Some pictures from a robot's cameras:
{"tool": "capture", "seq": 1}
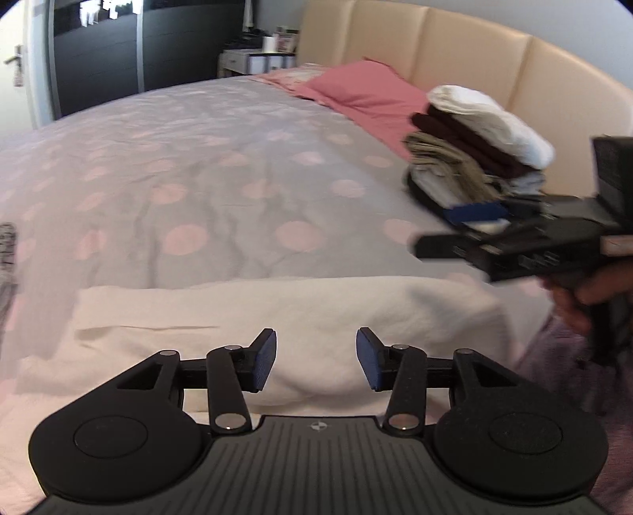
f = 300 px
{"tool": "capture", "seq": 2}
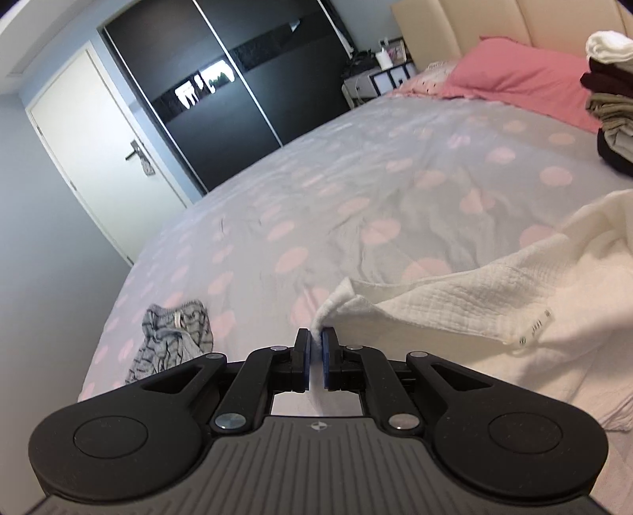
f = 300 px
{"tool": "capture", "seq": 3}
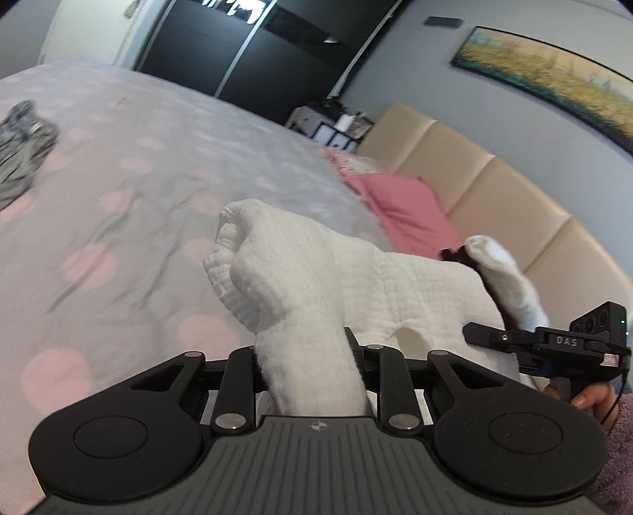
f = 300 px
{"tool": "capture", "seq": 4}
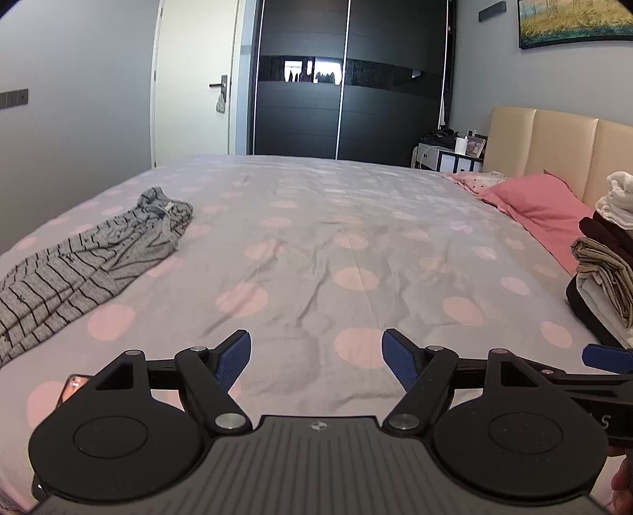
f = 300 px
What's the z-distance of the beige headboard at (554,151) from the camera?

996 mm.

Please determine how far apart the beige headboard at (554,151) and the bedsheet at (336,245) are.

1282 mm.

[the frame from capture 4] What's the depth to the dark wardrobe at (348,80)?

2166 mm.

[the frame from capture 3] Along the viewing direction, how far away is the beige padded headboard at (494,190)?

1089 mm.

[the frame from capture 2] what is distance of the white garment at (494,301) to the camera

186 mm.

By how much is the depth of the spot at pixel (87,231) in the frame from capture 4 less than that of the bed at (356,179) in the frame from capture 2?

240 mm.

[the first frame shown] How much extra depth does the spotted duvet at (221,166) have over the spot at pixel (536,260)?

448 mm.

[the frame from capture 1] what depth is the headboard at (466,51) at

810 mm.

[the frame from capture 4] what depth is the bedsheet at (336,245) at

565 mm.

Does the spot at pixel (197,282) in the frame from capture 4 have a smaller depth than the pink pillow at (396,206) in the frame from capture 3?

Yes.

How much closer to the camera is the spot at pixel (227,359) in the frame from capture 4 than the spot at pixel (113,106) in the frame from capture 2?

1602 mm.

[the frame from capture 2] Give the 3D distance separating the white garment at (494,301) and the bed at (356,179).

563 mm.

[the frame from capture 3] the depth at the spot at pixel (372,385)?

96 mm.

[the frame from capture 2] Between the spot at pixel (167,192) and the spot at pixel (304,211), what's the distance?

1992 mm.

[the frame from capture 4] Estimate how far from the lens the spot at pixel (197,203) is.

746 mm.

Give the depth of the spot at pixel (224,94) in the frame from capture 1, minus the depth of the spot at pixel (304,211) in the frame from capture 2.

416 mm.

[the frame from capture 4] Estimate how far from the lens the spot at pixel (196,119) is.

2236 mm.

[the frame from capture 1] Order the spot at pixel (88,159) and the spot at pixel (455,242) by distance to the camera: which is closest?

The spot at pixel (455,242).

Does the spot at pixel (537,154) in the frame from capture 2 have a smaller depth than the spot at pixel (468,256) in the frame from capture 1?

No.

